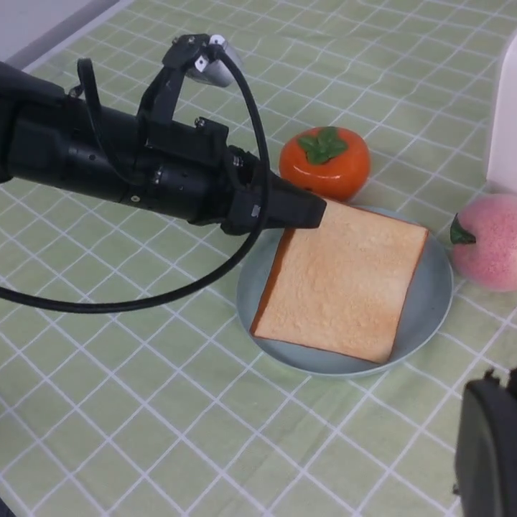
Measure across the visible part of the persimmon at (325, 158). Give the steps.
True size ≈ 8.6 cm
Endpoints: (287, 142), (367, 176)
Size in pixels = sqrt((367 - 287)^2 + (176 - 142)^2) = 87 px
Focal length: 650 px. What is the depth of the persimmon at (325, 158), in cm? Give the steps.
Depth = focal length * true size / size in pixels = 650 * 8.6 / 87 = 64.3 cm
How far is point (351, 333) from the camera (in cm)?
50.8
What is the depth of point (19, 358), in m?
0.618
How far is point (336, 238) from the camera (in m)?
0.500
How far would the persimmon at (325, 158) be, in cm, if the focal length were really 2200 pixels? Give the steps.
Depth = focal length * true size / size in pixels = 2200 * 8.6 / 87 = 217.5 cm
